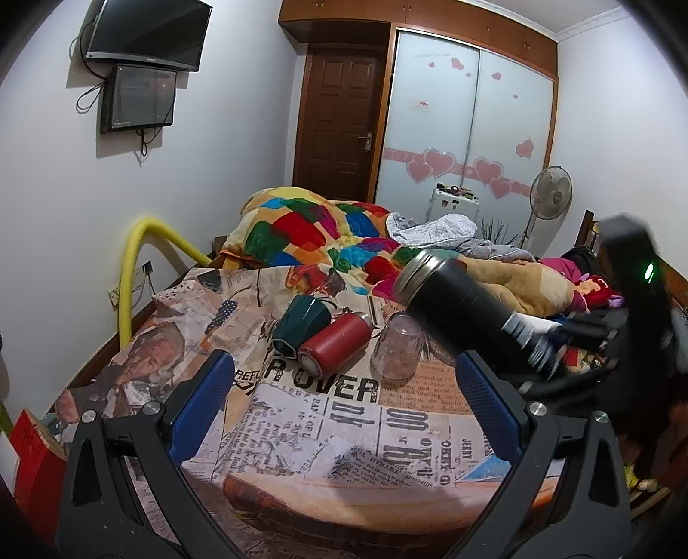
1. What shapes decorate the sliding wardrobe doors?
Pink hearts
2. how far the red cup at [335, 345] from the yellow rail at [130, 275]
1.096 m
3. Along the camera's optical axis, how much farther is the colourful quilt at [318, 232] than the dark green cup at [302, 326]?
0.488 m
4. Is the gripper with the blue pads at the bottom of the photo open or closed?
It is open, with its two fingers spread wide apart.
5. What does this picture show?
A bedroom seen from a gripper's camera, with cups and other drinkware on a bed covered in newspaper-print fabric, and a black cylindrical container held up on the right.
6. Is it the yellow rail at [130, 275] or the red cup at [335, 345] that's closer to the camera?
The red cup
